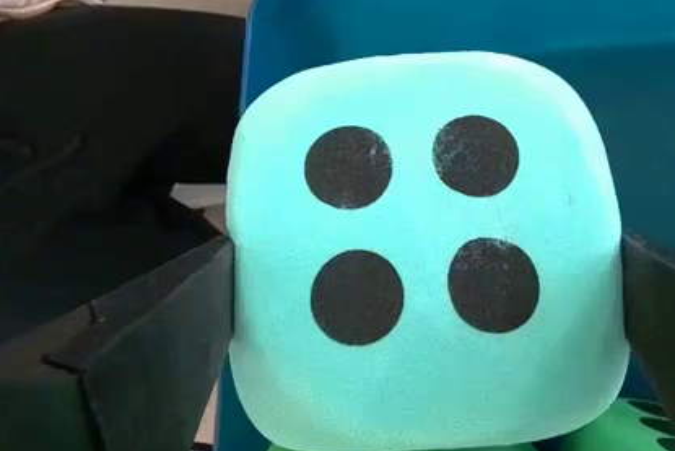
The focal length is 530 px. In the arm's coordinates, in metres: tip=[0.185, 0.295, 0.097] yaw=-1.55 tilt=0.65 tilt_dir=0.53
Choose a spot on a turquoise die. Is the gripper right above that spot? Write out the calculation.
Turquoise die: pixel (426, 266)
Spot straight below the gripper: (436, 263)
Gap right in the picture ≈ 0.001 m
Gap up in the picture ≈ -0.001 m
Picture right, in the arm's axes = (cos(yaw), sin(yaw)) = (cos(-1.55), sin(-1.55)) = (0.021, -1.000)
Picture up, in the arm's axes = (-sin(yaw), cos(yaw)) = (1.000, 0.021)
Move = gap right × picture right + gap up × picture up = 0.001 × (0.021, -1.000) + (-0.001) × (1.000, 0.021) = (-0.001, -0.001) m
Target = tip + move = (0.185, 0.295) + (-0.001, -0.001) = (0.184, 0.294) m
Distance to move = √((-0.001)² + (-0.001)²) = 0.001 m
Lined up (within 0.02 m)? 0.001 < 0.02, so yes
